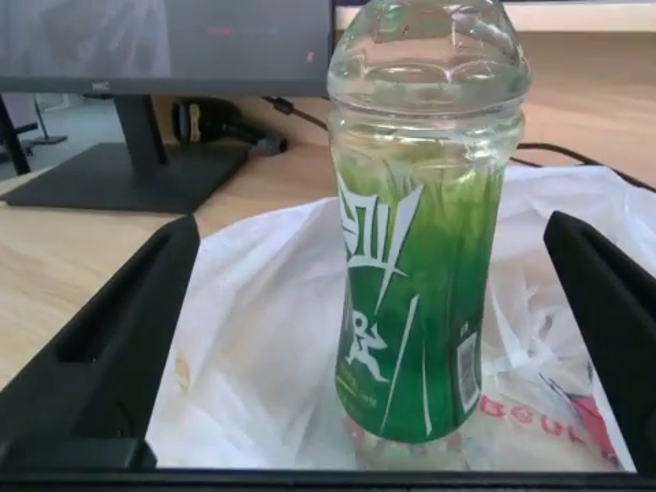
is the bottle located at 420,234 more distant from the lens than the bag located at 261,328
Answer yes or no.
no
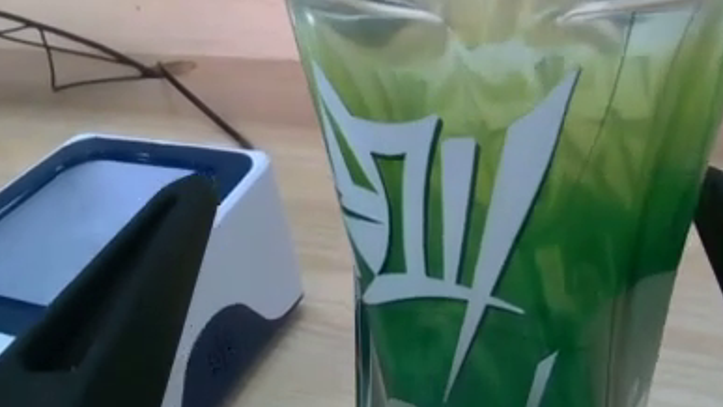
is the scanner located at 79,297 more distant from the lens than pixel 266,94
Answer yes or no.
no
